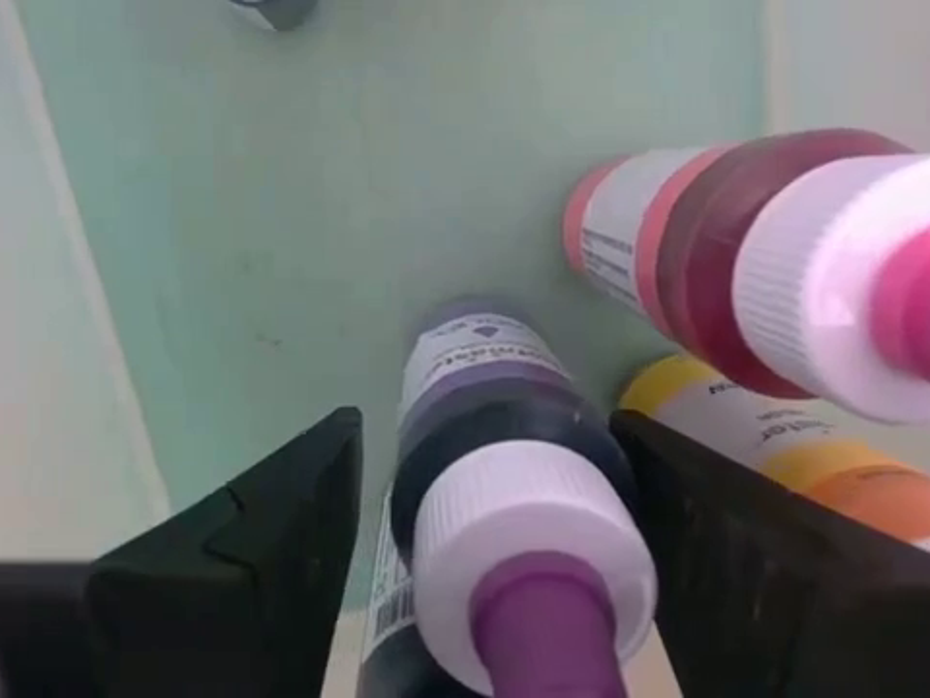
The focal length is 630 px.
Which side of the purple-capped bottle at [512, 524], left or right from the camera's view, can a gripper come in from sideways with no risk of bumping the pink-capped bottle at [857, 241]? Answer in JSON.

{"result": "left"}

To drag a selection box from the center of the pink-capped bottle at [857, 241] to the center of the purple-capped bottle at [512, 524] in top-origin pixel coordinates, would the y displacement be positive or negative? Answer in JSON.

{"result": "positive"}

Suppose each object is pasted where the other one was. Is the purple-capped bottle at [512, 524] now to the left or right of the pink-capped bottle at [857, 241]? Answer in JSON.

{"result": "right"}

